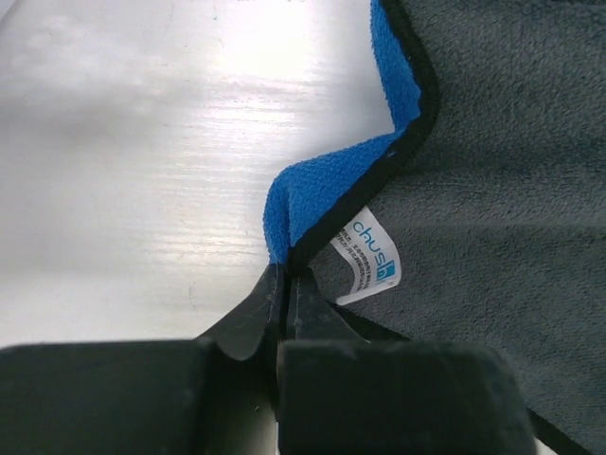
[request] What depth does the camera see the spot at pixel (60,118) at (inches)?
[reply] 6.1
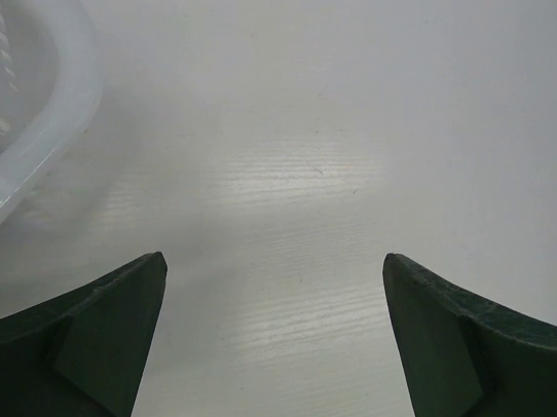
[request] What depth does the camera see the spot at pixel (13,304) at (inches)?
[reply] 8.4
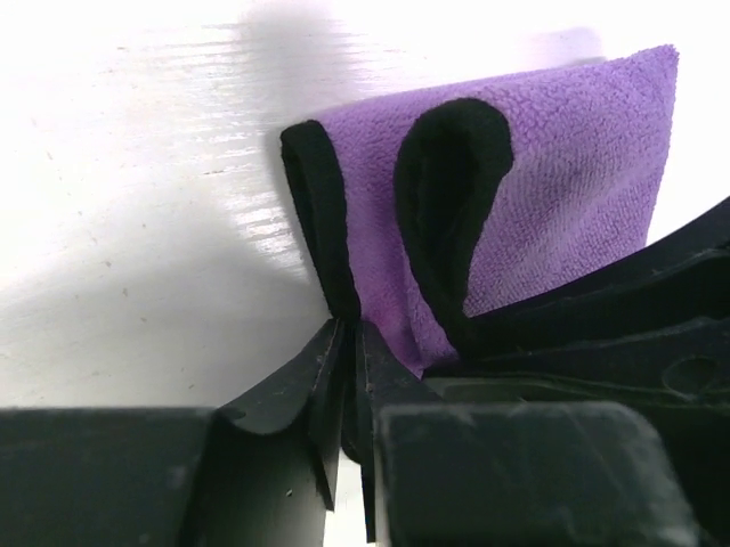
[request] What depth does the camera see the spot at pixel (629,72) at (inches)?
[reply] 5.1
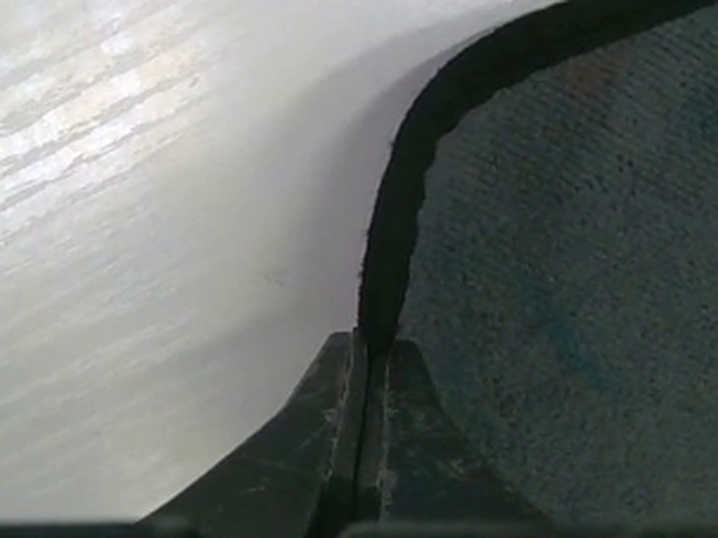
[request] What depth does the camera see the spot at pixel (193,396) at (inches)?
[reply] 6.7
